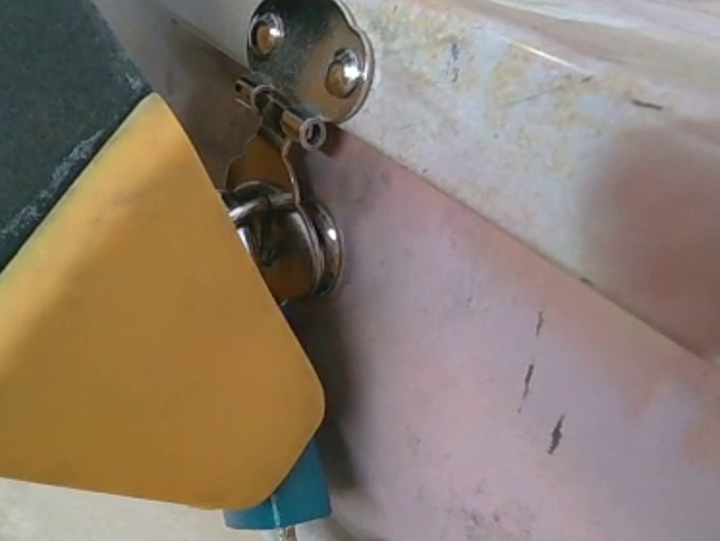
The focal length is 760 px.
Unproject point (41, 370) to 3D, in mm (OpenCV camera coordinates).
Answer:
(-26, 8, 61)

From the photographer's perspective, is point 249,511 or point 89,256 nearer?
point 89,256

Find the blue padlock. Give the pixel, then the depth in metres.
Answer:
(278, 505), 0.088 metres

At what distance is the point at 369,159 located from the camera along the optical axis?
0.278 feet

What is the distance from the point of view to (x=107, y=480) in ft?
0.223

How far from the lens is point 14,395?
60 millimetres

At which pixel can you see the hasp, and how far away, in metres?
(307,55), 0.084 metres

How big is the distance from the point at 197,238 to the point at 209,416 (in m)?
0.018

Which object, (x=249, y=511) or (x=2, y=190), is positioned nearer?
(x=2, y=190)

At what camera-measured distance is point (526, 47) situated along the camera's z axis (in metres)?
0.064

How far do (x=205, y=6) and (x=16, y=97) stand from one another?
0.044 metres

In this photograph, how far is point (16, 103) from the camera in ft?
0.203

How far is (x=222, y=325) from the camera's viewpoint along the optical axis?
0.072 m

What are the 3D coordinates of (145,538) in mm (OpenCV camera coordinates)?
(-67, 83, 228)

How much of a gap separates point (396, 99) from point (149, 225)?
0.027 meters

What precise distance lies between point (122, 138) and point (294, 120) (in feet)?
0.092

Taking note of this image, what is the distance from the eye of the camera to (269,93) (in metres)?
0.091

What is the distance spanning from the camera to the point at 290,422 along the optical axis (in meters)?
0.081

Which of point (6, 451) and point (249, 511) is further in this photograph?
point (249, 511)
